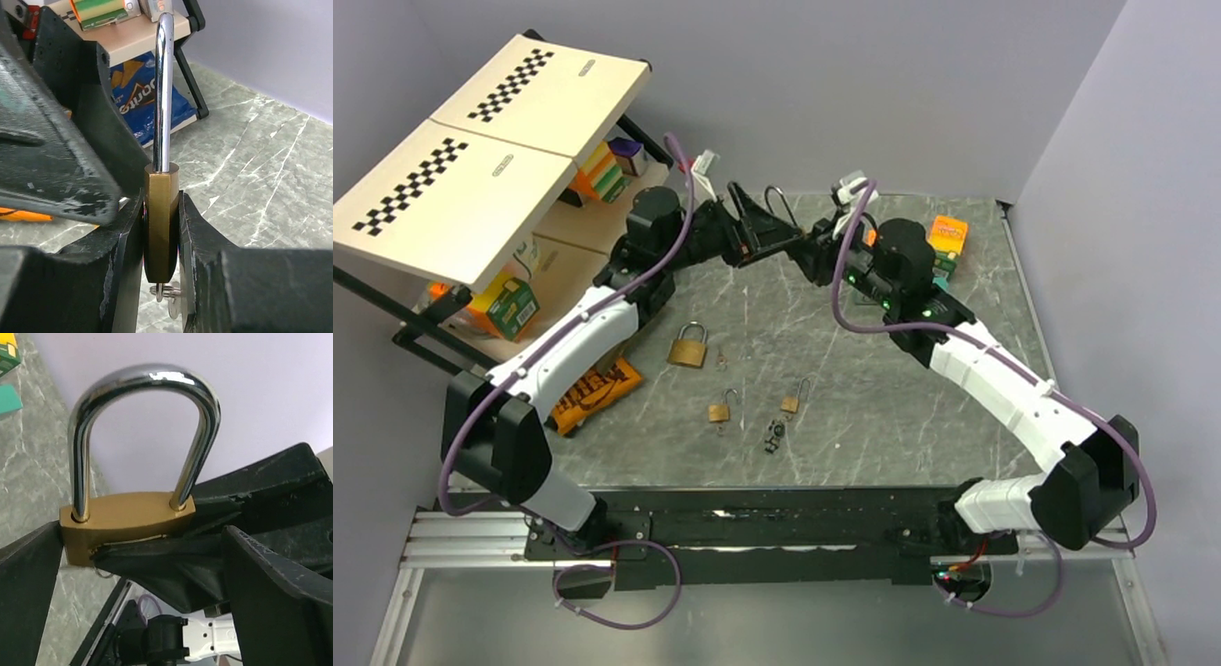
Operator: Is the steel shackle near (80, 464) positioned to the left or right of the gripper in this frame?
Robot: Left
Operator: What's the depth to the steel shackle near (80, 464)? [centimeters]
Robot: 11.0 cm
